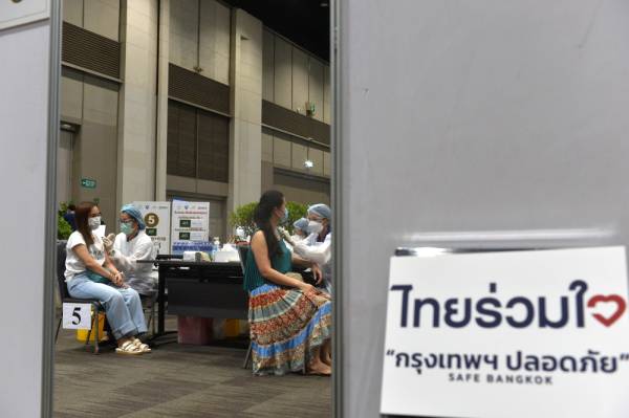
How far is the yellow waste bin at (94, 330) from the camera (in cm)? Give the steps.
Opposite edges: (75, 333), (106, 333)
Real span ~ 28.0 cm
Span in pixels = 106 - 75 = 31 px
Focal length ~ 630 px
Distance = focal length * real span / span in pixels = 630 * 28.0 / 31 = 569.0 cm
